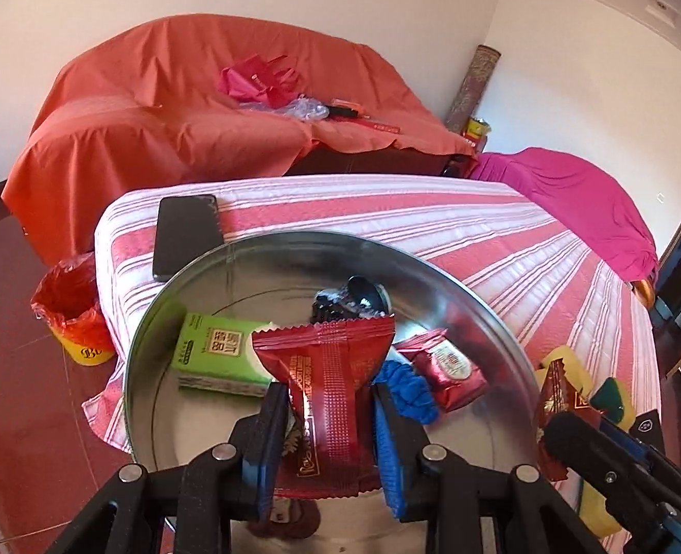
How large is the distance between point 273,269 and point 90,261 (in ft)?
2.076

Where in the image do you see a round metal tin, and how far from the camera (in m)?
(153, 346), 0.161 m

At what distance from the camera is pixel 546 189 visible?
1.821 m

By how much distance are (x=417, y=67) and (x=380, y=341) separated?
301.4cm

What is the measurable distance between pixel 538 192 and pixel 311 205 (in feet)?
6.306

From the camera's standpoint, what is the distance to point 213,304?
223 millimetres

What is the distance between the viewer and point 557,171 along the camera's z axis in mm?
1932

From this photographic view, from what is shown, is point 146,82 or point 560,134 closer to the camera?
point 146,82

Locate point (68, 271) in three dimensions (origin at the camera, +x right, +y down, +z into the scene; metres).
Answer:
(-0.635, -0.033, 0.540)

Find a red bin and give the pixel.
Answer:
[76,309]

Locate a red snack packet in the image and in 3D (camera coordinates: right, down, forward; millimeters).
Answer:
(328, 392), at (-4, 37, 99)

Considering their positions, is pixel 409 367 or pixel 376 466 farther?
pixel 409 367

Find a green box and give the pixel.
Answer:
(214, 356)

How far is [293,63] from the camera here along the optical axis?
53.25 inches

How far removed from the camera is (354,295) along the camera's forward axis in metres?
0.257

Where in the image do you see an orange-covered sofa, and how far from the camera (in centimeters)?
[194, 109], 97.3 centimeters

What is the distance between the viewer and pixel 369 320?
0.382 ft

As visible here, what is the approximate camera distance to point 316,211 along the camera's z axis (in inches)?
17.03

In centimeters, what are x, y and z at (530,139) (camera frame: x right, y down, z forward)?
(194.0, -145.5, 260.7)

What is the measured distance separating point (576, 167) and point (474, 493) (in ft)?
9.114

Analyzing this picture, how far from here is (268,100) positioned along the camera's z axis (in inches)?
43.32

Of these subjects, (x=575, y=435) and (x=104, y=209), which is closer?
(x=575, y=435)

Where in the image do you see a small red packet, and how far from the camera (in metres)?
(447, 372), 0.221 metres
